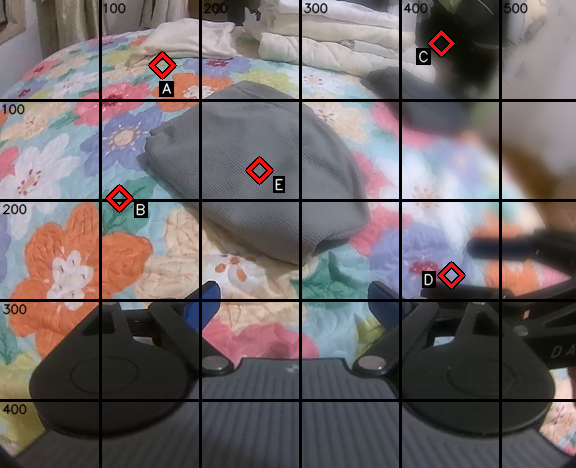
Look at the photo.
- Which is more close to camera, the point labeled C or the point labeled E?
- The point labeled E
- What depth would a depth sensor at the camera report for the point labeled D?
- Around 26.9 centimetres
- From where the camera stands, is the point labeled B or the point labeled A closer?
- The point labeled B
